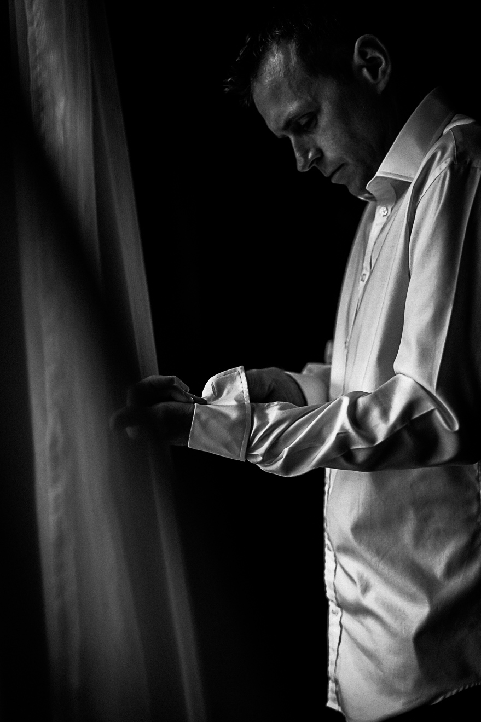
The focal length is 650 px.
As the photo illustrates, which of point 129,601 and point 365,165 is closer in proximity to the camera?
point 129,601

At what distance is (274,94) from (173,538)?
2.60ft

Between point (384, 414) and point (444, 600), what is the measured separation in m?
0.35

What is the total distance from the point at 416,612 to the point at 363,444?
13.1 inches

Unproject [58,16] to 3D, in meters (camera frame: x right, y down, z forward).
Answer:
(-0.25, -0.47, 0.90)

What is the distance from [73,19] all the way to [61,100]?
15 cm

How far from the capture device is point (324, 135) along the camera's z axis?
1133 millimetres

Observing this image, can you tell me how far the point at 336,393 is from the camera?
1291 millimetres

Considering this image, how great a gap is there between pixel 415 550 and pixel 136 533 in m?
0.45

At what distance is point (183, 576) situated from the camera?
1189mm

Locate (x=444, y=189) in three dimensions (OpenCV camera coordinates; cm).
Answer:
(28, -24, 91)

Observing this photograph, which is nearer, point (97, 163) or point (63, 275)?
point (63, 275)

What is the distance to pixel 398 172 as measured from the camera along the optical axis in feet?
3.53

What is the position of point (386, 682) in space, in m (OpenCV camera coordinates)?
(0.23, 0.52, 1.03)

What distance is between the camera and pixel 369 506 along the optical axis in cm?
106

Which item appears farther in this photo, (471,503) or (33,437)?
(471,503)

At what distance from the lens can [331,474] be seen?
118cm

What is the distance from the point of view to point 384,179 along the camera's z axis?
1.11 meters

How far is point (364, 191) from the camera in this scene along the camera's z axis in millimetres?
1244

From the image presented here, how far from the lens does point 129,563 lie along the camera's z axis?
1.00m

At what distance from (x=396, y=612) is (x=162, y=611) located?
39 centimetres
